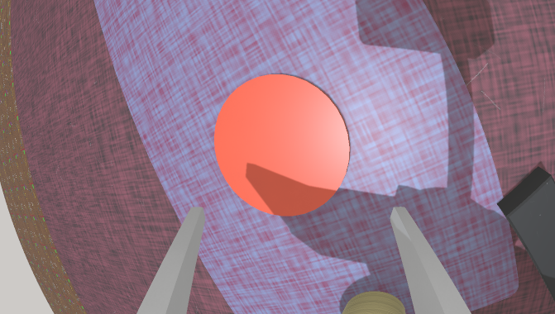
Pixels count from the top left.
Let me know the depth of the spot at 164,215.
245 mm
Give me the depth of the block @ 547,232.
115 mm
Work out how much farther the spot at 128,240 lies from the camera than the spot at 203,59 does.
86 mm
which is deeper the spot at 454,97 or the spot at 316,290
the spot at 316,290
